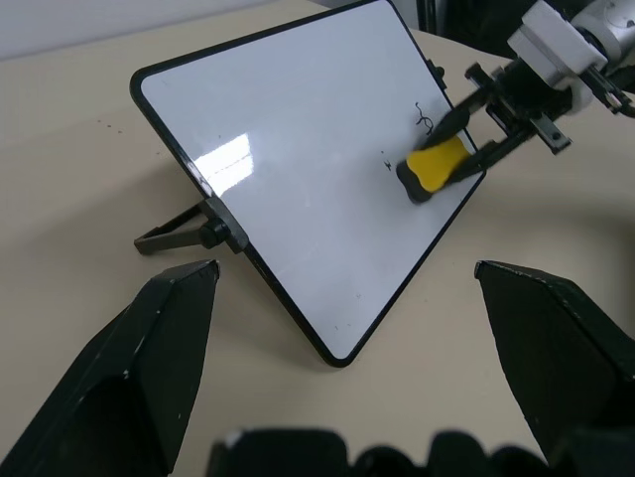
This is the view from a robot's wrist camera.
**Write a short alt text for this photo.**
A robot arm wipes a small tabletop whiteboard with a yellow and black eraser.

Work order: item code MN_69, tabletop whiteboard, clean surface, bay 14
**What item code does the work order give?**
MN_69

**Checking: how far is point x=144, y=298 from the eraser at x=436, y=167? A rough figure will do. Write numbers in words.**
eight inches

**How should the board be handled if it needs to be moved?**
Hold it by its black frame and keep it steady, so the glossy white surface isn't smudged or scratched.

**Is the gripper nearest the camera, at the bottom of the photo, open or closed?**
It's open.

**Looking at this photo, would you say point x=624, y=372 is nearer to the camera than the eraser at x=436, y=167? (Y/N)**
Y

